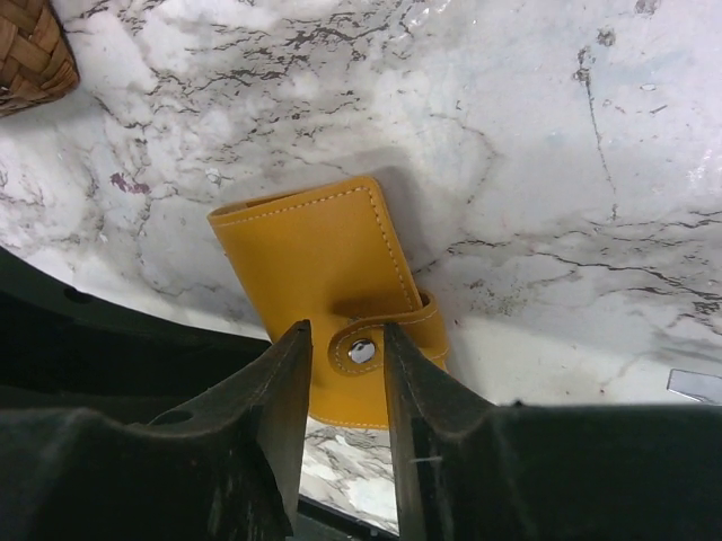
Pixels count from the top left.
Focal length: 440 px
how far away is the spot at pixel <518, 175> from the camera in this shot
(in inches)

4.8 inches

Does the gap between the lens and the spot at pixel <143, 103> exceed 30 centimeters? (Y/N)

N

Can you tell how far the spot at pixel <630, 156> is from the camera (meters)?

0.109 meters

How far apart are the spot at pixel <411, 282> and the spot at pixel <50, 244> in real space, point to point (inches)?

9.4 inches

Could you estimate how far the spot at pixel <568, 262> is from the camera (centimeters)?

13.0 centimeters

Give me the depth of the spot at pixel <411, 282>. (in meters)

0.144 meters

